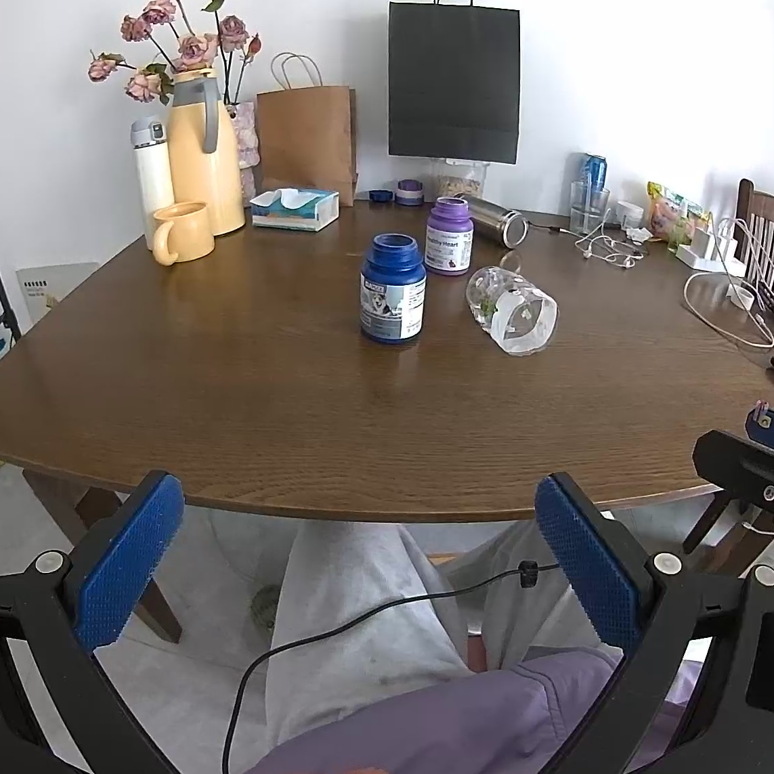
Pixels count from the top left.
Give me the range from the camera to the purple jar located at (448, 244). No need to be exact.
Approximately 528 millimetres
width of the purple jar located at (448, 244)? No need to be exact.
Approximately 61 millimetres
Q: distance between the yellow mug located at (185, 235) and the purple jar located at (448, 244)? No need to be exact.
Approximately 391 millimetres
